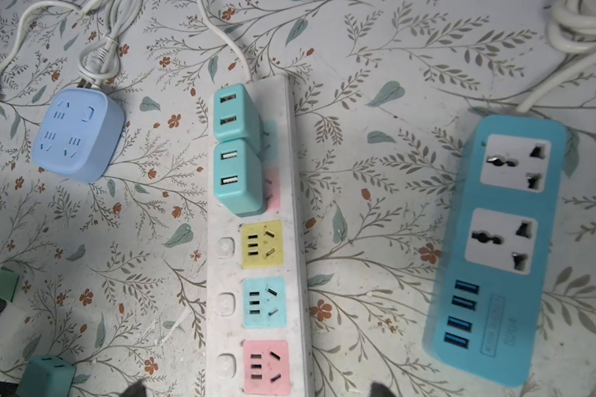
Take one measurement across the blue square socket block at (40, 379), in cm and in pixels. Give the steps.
True size: about 4.6 cm
Edge pixels: (23, 374), (69, 389)
Apparent size = sqrt((69 - 23)^2 + (389 - 374)^2) = 48 px
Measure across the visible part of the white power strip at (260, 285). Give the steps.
True size: about 7.9 cm
Edge pixels: (207, 285), (306, 286)
Apparent size = sqrt((306 - 207)^2 + (286 - 285)^2) = 99 px
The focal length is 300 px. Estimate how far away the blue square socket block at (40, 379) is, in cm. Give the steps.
Depth = focal length * true size / apparent size = 300 * 4.6 / 48 = 28.8 cm
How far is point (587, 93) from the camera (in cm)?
21.6
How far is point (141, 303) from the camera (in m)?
0.30
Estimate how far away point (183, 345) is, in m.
0.27
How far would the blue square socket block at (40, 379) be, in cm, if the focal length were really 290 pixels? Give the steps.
Depth = focal length * true size / apparent size = 290 * 4.6 / 48 = 27.8 cm
